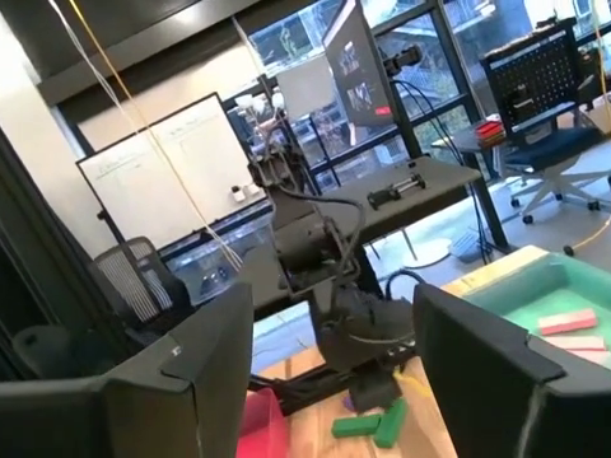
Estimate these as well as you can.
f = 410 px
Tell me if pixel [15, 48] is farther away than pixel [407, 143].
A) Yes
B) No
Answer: A) Yes
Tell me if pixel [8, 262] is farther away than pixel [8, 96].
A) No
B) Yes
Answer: A) No
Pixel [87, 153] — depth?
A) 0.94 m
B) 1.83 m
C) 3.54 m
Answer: C) 3.54 m
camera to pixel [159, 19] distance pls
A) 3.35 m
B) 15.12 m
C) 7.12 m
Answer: A) 3.35 m
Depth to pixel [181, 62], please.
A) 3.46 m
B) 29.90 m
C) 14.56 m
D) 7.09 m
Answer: A) 3.46 m
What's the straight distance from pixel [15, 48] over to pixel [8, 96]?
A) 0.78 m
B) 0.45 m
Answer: B) 0.45 m
